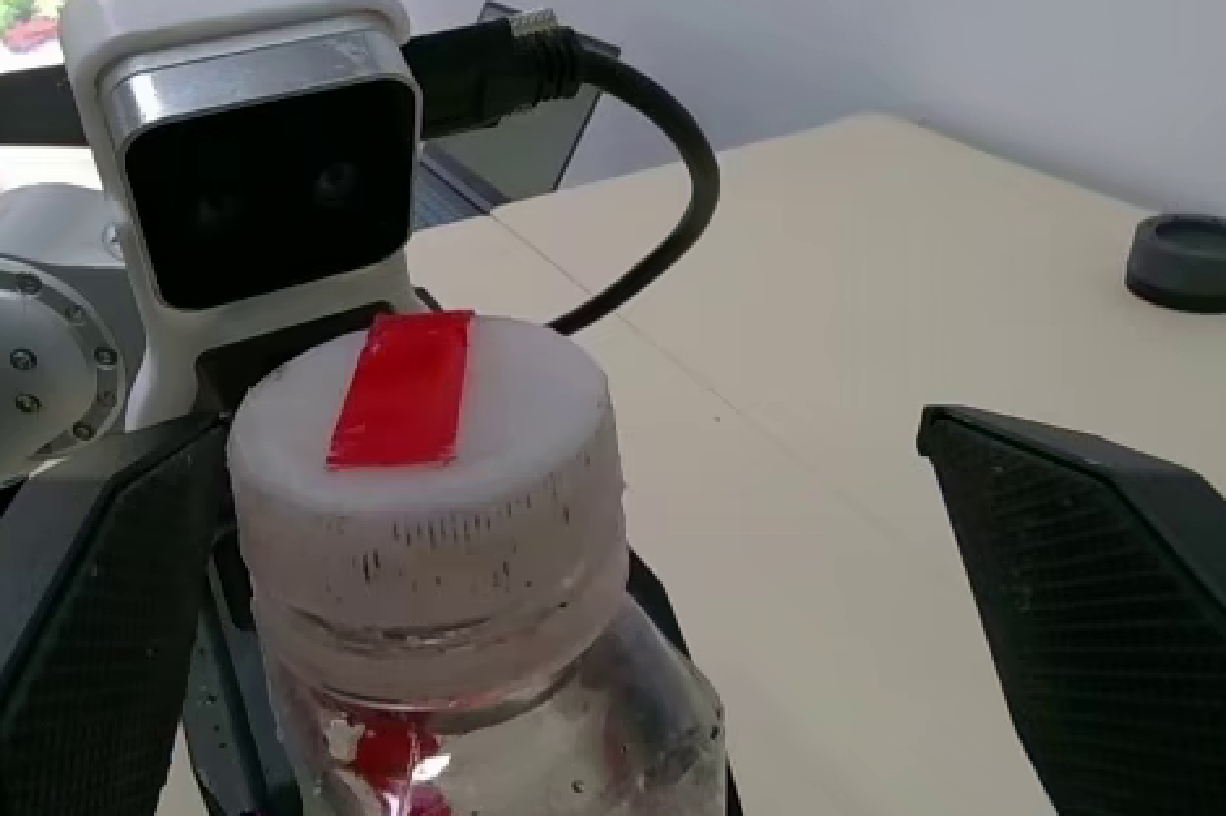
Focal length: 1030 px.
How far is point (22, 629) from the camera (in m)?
0.062
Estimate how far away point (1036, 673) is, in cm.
8.4
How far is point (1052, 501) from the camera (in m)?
0.081
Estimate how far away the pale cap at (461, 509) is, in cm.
10.0
